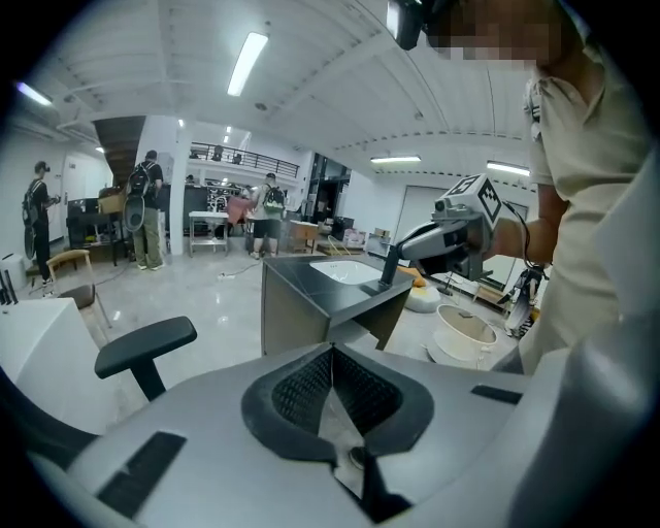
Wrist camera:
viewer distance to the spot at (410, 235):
9 in
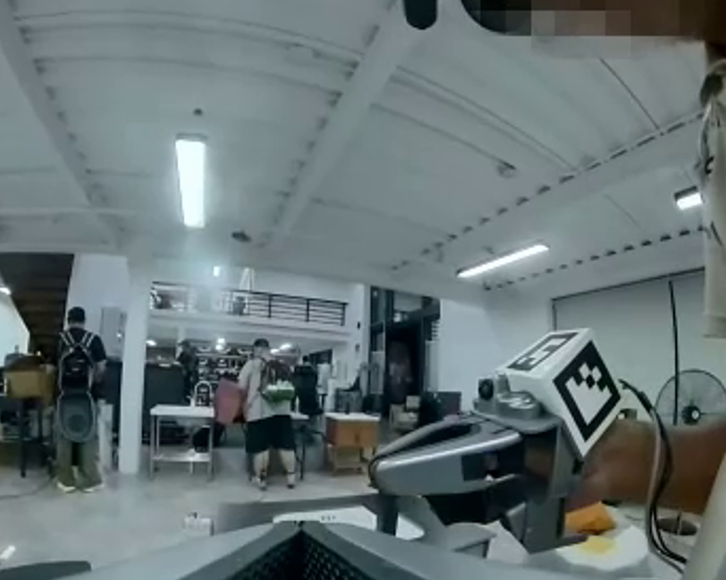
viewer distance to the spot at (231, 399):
141 in
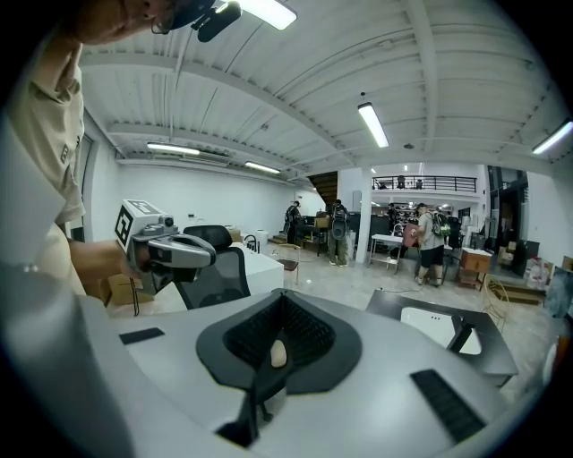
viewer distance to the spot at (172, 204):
128 in
